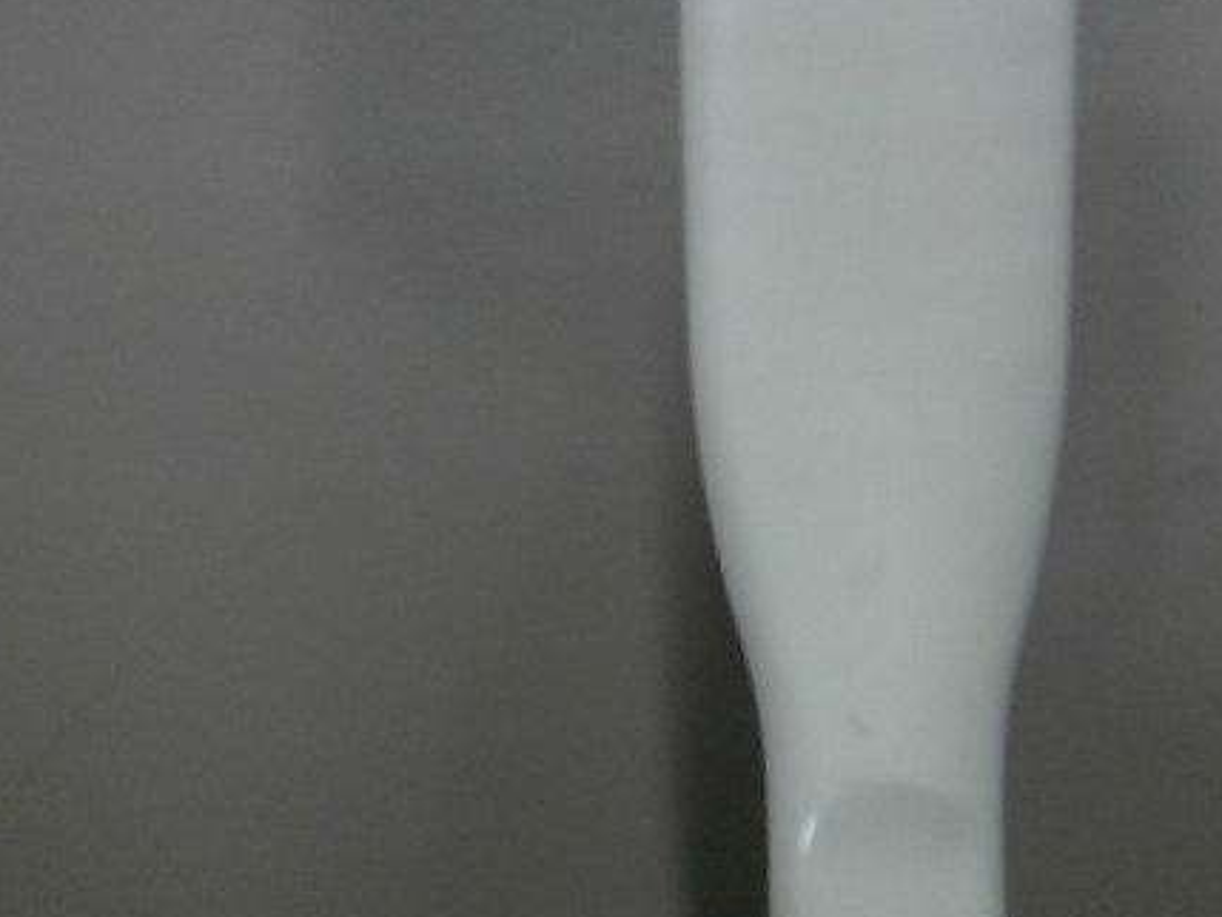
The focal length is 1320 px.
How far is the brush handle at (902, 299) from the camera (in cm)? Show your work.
Actual size ≈ 3.8 cm
Edges: (690, 299), (1066, 299)
Apparent size = 1066 - 690 = 376 px
Distance = focal length · actual size / apparent size = 1320 · 3.8 / 376 = 13.3 cm
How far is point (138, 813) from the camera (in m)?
0.352
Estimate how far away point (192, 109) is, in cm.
34.9
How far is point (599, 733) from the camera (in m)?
0.342
